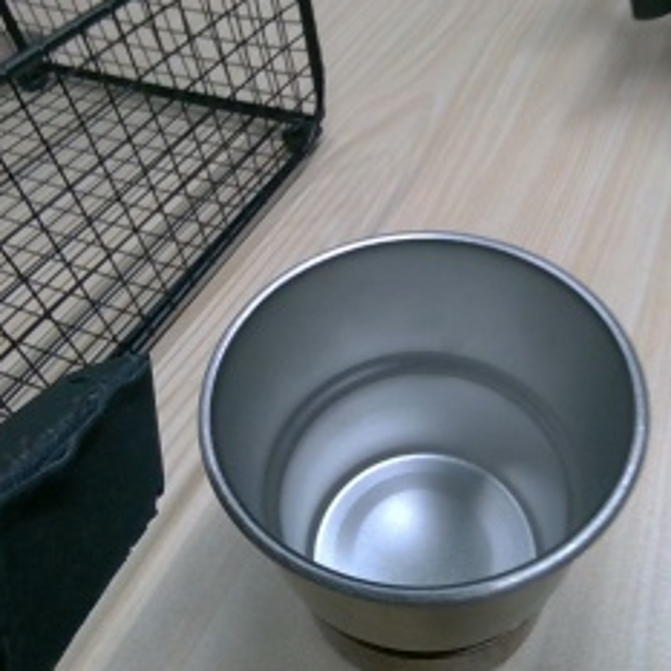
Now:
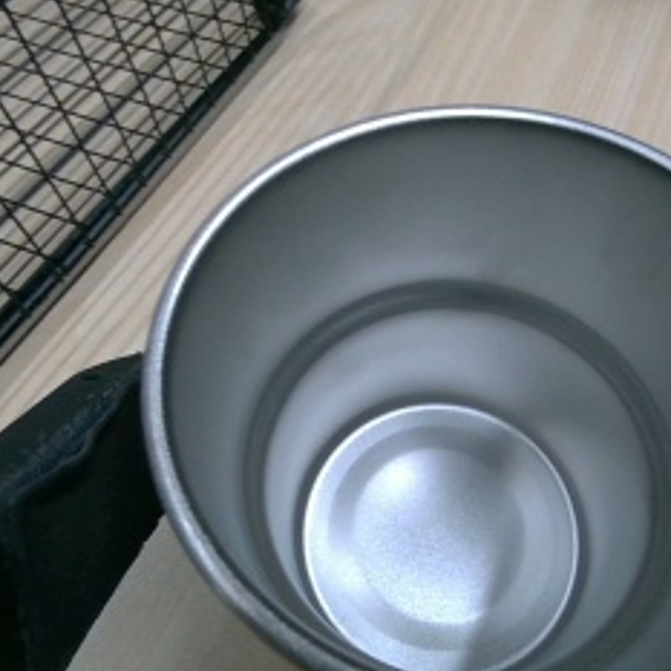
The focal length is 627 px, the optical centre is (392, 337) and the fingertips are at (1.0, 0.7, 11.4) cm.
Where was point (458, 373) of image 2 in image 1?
[433, 427]
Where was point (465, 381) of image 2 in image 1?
[438, 433]
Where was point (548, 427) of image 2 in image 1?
[504, 464]
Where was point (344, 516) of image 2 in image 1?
[347, 544]
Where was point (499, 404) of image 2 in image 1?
[466, 450]
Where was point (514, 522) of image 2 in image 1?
[482, 542]
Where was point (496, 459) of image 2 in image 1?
[466, 495]
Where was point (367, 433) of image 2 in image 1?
[365, 478]
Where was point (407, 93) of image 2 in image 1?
[406, 206]
